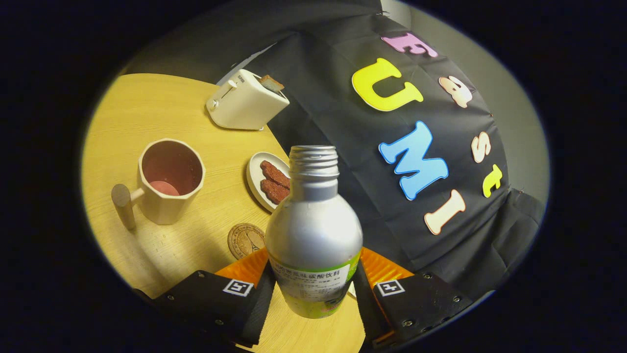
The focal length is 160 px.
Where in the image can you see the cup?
(169, 181)

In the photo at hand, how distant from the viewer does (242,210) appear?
28.8 centimetres

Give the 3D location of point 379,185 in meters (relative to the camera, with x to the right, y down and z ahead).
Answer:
(0.268, 0.013, 0.651)

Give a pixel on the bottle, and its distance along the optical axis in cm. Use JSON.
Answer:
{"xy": [314, 230], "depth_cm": 8.1}

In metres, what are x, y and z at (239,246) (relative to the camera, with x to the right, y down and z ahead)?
(-0.130, 0.123, 0.228)

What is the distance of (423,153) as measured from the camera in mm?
582

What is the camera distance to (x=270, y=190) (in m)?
0.37

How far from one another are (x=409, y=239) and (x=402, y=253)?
11.7 centimetres

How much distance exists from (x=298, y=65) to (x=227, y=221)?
771 millimetres

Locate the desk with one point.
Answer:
[161,255]

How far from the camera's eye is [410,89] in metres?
0.51

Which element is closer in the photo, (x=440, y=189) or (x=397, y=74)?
(x=397, y=74)

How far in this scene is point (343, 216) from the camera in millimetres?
90

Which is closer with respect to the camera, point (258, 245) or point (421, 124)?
point (258, 245)

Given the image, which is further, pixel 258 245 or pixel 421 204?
pixel 421 204

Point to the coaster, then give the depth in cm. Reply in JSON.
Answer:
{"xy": [246, 241], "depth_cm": 24.6}

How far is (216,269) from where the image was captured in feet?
0.54

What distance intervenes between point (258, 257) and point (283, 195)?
289 millimetres

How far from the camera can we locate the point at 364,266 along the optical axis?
0.322 feet

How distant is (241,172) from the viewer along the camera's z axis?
350 millimetres

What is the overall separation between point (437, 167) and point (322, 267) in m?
0.76
